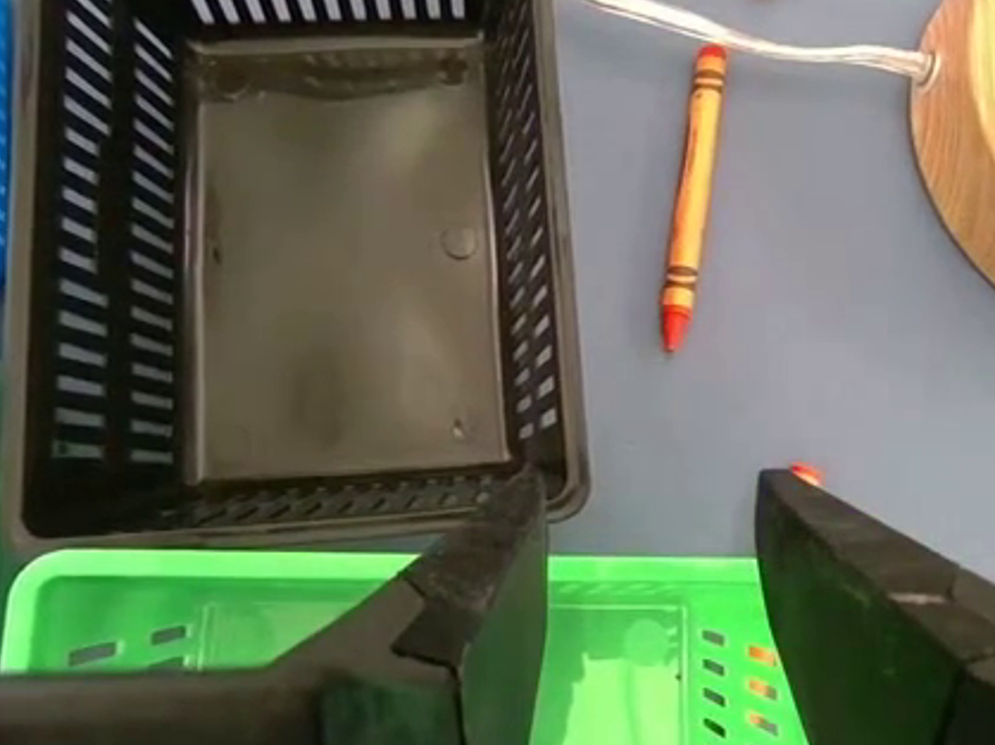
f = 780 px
- Going 30 centimeters along the direction the fingers point: short of the black tray at (293, 272) still? Yes or no?
- No
- Tell me the sideways distance I'd have to cover to line up with the green tray at (174, 617).
- Left 10.5 centimeters
- can u tell if the black tray at (293, 272) is left or right of gripper
- Left
- Can you tell how far the green tray at (174, 617) is from the camera?
- 18.2 centimeters
- in gripper-cam coordinates, is the green tray at (174, 617) an up move or a down move?
- Down
